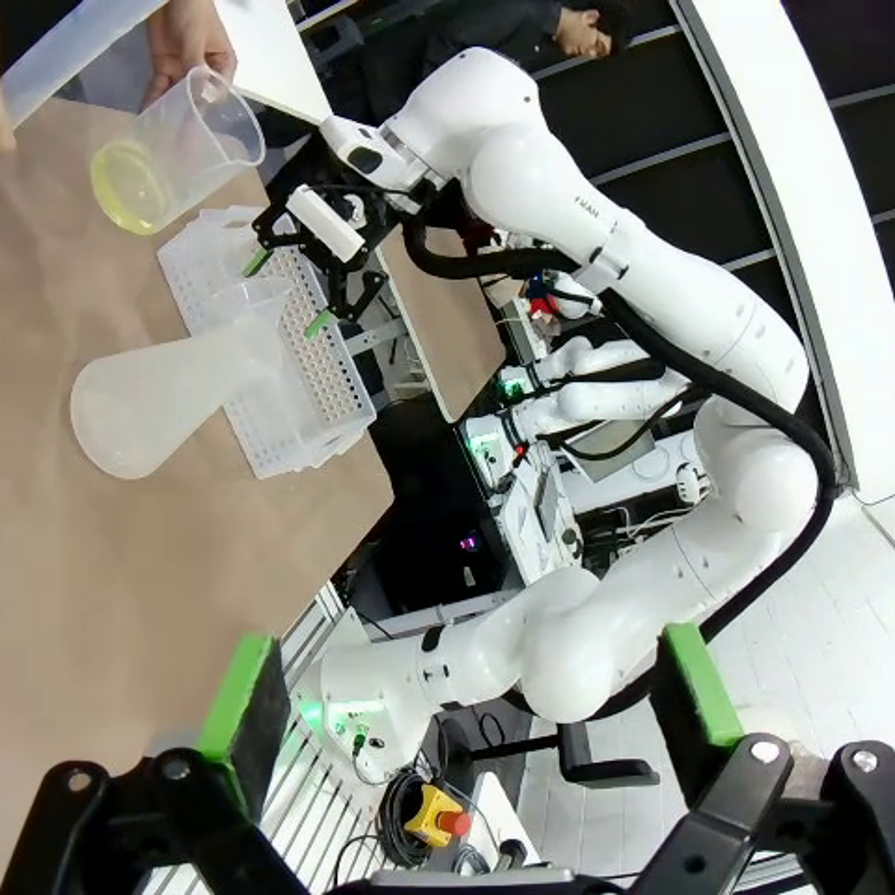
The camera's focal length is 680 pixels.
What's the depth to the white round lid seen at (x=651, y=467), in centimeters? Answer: Approx. 311 cm.
